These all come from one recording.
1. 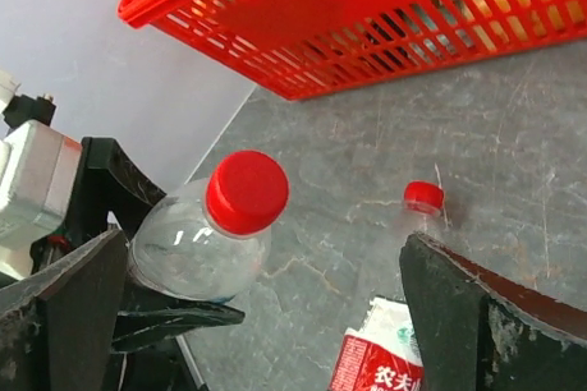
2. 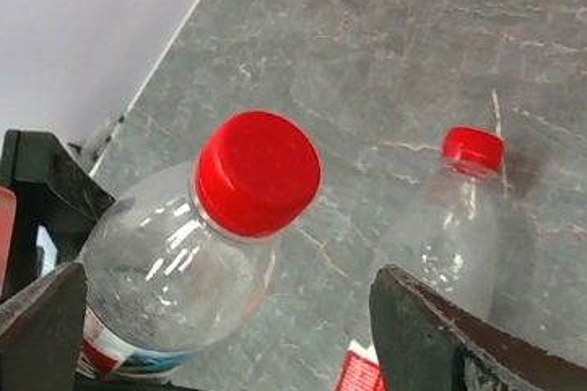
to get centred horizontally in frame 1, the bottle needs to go right.
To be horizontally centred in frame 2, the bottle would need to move right.
